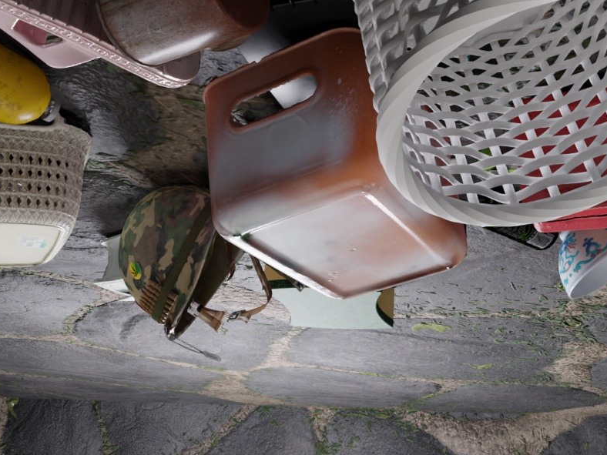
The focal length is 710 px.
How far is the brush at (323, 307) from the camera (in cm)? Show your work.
Opposite edges: (273, 295), (393, 316)
Real size parallel to the image plane ≈ 21.2 cm
Size in pixels = √((393 - 273)² + (316 - 295)²) = 122 px
Depth = focal length · real size / size in pixels = 710 · 21.2 / 122 = 123.4 cm
